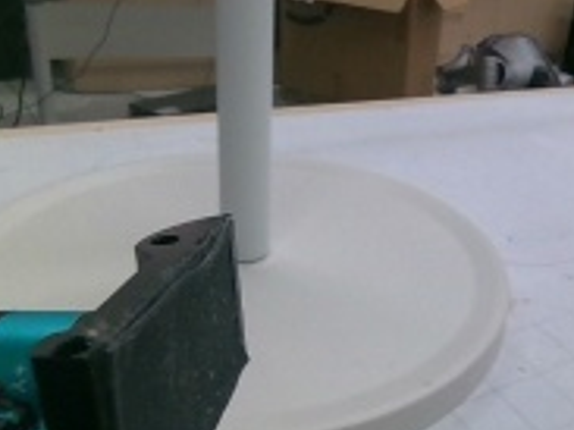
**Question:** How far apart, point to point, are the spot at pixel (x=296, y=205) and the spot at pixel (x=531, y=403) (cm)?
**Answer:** 14.6 centimetres

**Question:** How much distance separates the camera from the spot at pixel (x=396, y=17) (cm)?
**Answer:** 225.4 centimetres

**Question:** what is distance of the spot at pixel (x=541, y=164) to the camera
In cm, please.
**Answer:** 41.0 centimetres

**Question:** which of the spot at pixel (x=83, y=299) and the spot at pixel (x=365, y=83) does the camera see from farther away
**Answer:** the spot at pixel (x=365, y=83)

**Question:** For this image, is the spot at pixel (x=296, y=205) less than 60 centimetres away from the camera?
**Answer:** yes

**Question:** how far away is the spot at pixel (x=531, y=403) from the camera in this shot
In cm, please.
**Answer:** 21.4 centimetres

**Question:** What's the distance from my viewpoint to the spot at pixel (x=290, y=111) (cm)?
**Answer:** 48.0 centimetres

